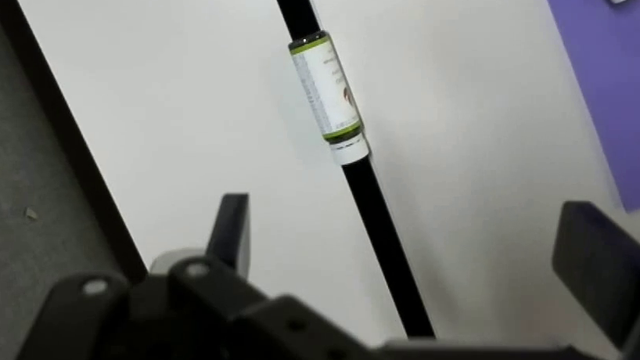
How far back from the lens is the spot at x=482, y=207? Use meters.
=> 0.359m
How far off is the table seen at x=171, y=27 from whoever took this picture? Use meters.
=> 0.351m
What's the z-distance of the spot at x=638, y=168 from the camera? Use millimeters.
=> 338mm
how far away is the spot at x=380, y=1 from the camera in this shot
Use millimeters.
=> 326mm
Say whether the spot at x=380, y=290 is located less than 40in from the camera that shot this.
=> yes
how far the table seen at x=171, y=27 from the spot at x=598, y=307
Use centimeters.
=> 29.1cm
